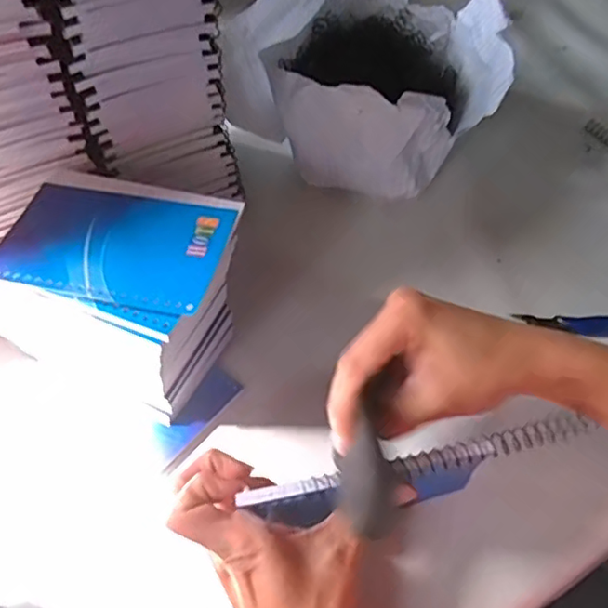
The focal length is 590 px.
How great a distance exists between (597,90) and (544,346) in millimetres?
419

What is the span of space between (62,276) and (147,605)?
0.192 meters

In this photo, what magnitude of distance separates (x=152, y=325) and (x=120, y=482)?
122 millimetres

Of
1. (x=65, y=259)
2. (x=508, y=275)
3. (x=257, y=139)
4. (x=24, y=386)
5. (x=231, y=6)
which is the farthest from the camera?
(x=231, y=6)

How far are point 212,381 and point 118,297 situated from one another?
114 mm

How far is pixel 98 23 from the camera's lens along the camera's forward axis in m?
0.328

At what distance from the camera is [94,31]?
1.082 ft

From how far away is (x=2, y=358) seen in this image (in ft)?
1.380

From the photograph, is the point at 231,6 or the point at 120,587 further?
the point at 231,6

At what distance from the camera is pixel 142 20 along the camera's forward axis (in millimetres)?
338

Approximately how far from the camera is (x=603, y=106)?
22.25 inches

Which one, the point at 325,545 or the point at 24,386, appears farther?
the point at 24,386

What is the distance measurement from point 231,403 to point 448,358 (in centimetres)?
17.6

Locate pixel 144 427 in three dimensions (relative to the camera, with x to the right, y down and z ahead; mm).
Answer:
(-105, 81, 394)

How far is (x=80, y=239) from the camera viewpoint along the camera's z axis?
347 millimetres

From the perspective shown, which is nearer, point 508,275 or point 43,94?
point 43,94

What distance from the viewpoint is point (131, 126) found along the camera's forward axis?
0.395 metres

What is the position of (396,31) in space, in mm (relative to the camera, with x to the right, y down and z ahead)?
(88, -260, 542)

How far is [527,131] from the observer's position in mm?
550

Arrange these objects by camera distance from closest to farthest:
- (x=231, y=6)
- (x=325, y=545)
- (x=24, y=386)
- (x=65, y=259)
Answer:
(x=325, y=545) → (x=65, y=259) → (x=24, y=386) → (x=231, y=6)

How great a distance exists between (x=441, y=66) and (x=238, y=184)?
0.248 meters

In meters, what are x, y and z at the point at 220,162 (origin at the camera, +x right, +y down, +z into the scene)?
(-0.065, -0.110, 0.450)

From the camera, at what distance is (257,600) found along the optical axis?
0.282m
